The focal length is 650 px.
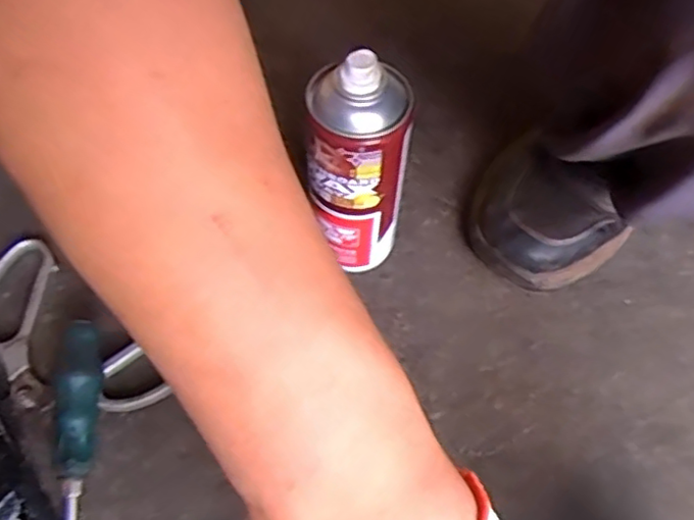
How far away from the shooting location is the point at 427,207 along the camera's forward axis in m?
0.532

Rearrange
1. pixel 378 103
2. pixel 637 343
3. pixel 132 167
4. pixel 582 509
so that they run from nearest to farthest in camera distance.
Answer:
1. pixel 132 167
2. pixel 378 103
3. pixel 582 509
4. pixel 637 343

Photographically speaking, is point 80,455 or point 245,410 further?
point 80,455

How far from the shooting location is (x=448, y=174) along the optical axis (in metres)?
0.546

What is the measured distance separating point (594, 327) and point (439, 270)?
121 mm

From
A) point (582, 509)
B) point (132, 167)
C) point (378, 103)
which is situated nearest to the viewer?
point (132, 167)

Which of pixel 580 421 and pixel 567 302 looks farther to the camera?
pixel 567 302

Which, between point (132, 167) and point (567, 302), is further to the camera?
point (567, 302)

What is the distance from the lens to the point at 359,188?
0.406m

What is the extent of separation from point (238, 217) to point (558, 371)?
331 millimetres

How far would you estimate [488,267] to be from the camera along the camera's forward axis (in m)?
0.487

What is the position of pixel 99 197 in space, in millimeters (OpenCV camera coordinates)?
(-71, -18, 189)

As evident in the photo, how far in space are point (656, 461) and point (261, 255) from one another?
350 millimetres

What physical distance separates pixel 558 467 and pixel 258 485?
0.954ft

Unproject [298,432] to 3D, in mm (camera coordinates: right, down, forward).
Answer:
(-14, 51, 194)

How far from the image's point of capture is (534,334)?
1.554ft

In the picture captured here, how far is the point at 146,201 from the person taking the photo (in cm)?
19.1

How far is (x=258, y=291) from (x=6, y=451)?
0.314 meters

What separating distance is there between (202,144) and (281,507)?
0.112 m

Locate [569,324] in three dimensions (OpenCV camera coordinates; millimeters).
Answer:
(164, 48, 478)

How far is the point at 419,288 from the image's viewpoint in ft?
1.594

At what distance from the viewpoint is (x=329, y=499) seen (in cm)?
19.4

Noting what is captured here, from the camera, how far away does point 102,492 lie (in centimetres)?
42.0
